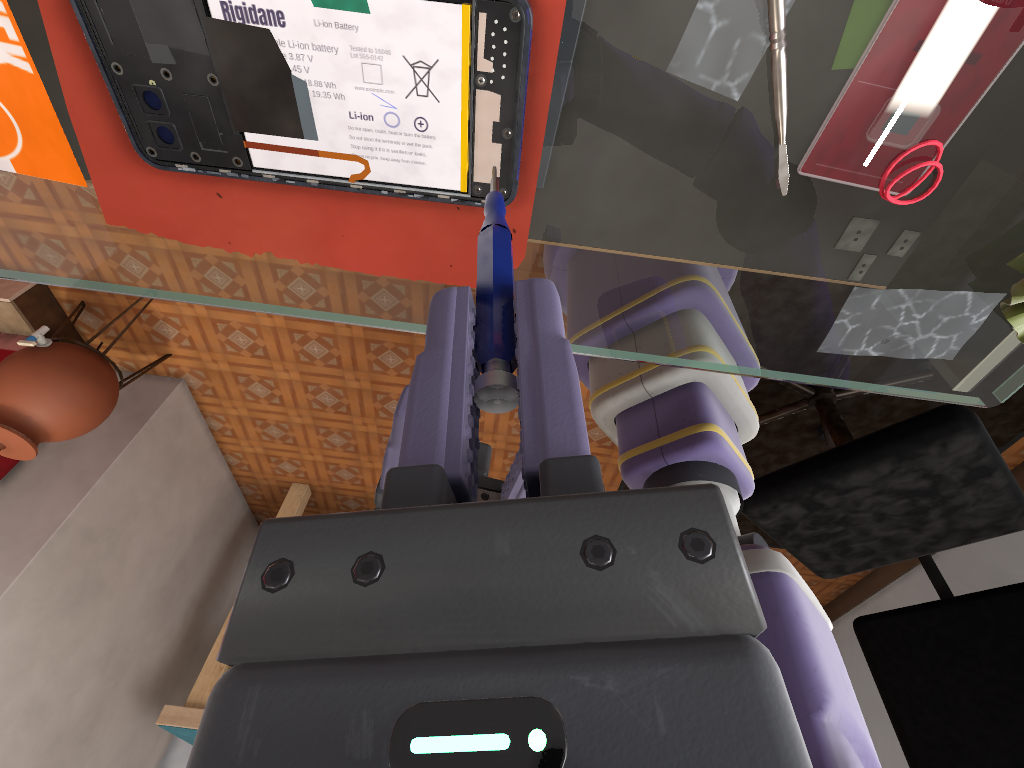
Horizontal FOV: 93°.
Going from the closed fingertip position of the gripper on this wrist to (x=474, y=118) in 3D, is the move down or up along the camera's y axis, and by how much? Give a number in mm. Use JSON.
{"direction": "up", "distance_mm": 82}

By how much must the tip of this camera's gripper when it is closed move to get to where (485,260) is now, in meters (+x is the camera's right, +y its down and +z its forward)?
(-0.003, -0.014, 0.005)

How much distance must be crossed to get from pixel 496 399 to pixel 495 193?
0.084 meters

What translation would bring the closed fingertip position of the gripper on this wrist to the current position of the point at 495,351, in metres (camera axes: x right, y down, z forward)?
(0.000, 0.013, -0.018)

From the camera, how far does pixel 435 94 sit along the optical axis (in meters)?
0.183

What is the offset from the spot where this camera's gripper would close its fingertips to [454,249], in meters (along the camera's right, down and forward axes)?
(-0.024, -0.045, 0.106)

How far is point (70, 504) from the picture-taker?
1316 millimetres

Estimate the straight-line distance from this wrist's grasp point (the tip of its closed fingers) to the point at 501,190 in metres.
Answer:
0.099

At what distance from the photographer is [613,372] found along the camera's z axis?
2.414ft

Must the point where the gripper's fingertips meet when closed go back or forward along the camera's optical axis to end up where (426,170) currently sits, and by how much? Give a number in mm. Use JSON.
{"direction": "forward", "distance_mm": 74}

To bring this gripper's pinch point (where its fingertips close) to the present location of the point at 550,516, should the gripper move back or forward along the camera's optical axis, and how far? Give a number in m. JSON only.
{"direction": "back", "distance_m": 0.060}

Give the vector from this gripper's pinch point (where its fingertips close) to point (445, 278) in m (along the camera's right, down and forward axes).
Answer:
(-0.030, -0.033, 0.118)

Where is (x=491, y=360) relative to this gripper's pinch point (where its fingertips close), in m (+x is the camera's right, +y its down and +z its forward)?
(-0.001, 0.015, -0.017)

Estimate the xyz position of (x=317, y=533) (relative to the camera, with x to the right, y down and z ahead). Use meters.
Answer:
(-0.029, 0.022, 0.071)

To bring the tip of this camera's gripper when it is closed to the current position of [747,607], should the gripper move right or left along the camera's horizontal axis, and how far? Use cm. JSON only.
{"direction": "right", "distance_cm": 3.2}

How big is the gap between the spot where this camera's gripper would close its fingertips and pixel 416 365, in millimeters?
33

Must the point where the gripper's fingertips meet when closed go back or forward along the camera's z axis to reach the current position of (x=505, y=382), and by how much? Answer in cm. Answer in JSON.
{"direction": "back", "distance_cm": 2.4}

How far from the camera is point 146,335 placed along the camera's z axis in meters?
1.557
